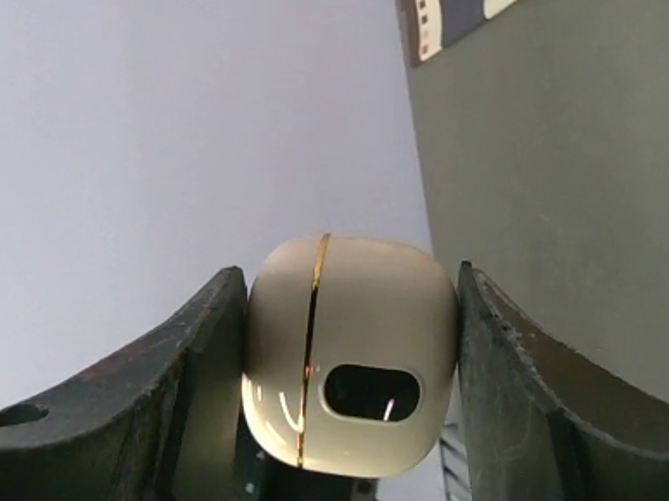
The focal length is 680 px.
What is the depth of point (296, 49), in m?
0.72
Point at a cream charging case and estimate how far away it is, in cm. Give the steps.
Location: (353, 318)
Edge pixels: (337, 474), (362, 239)
Size in the image = √((362 - 337)² + (474 - 239)²) = 236 px
True size ≈ 4.8 cm
Depth = focal length × true size / size in the image = 680 × 4.8 / 236 = 13.8 cm
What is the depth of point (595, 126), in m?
0.40
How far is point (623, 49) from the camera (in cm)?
36.2
